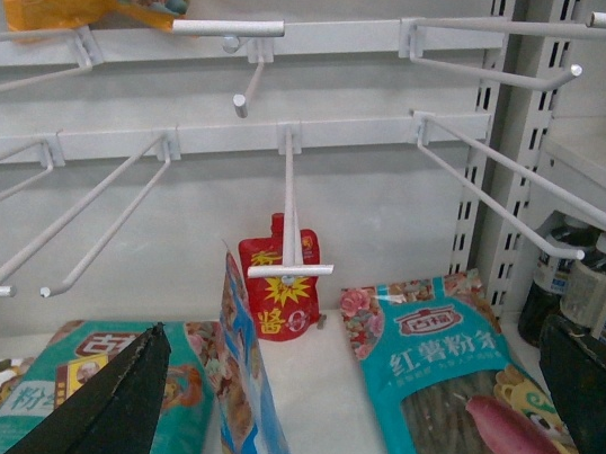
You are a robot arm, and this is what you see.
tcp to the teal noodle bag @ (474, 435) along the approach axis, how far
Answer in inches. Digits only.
7.6
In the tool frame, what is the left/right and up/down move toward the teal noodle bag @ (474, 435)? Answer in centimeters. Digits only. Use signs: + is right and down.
(14.4, 29.0)
